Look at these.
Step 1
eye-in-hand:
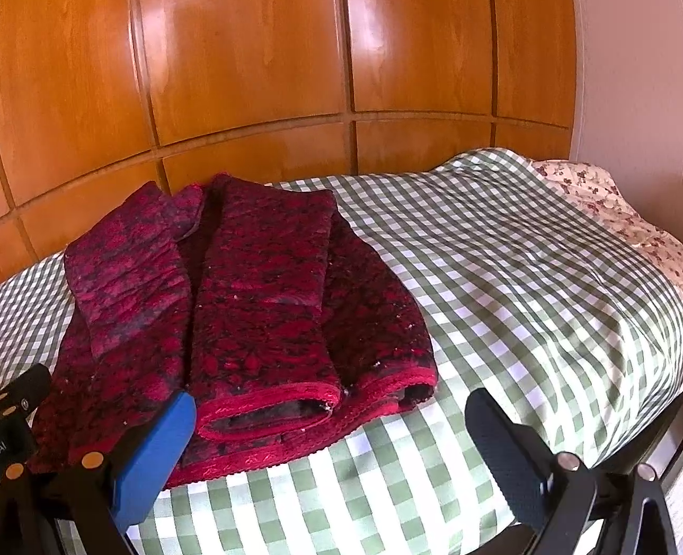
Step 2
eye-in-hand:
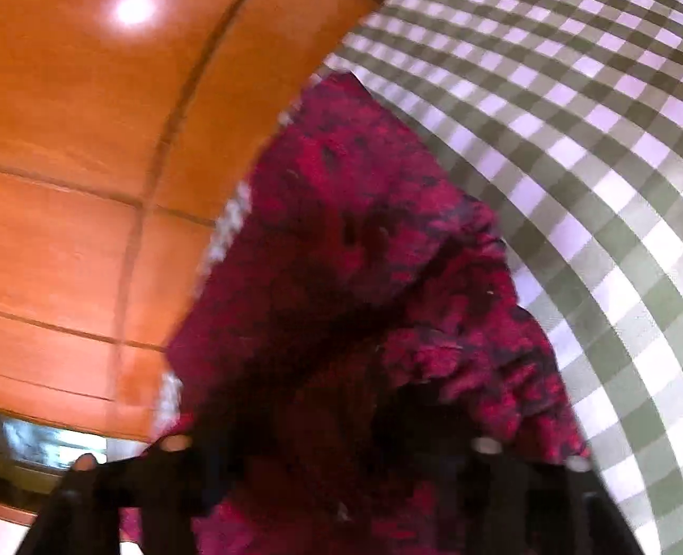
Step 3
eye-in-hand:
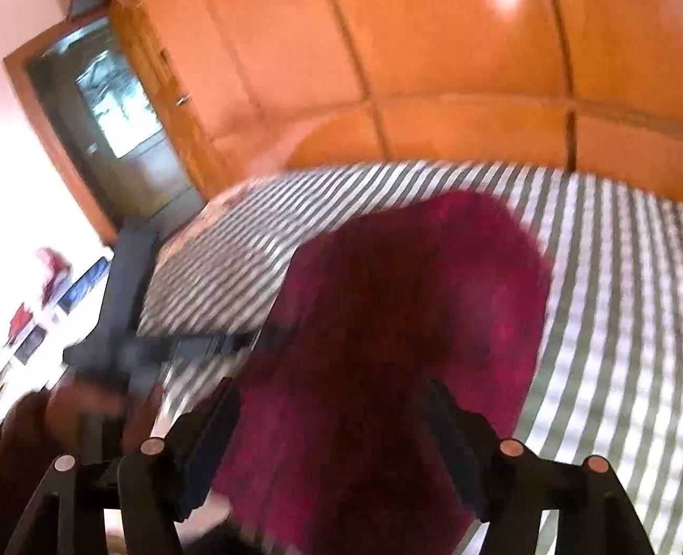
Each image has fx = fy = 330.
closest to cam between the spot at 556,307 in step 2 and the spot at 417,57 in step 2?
spot at 556,307 in step 2
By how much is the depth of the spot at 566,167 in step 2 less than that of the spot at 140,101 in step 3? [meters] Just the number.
2.38
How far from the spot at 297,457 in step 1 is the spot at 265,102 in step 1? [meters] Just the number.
0.61
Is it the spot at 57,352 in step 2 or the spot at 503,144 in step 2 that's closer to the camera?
spot at 503,144 in step 2
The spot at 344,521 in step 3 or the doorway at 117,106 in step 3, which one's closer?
spot at 344,521 in step 3
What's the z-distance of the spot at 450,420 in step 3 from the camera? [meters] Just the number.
0.09
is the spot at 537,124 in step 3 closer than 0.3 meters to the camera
no
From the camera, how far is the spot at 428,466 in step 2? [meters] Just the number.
0.07
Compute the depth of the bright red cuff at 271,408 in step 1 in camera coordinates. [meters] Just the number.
0.18
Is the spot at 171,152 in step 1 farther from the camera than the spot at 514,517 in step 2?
yes
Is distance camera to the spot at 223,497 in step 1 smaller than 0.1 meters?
no
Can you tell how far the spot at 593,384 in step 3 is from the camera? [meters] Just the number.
0.17
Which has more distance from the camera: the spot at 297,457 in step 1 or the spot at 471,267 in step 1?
spot at 471,267 in step 1
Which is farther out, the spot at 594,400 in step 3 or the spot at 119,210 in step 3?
spot at 119,210 in step 3
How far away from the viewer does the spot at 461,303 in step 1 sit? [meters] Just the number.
0.31
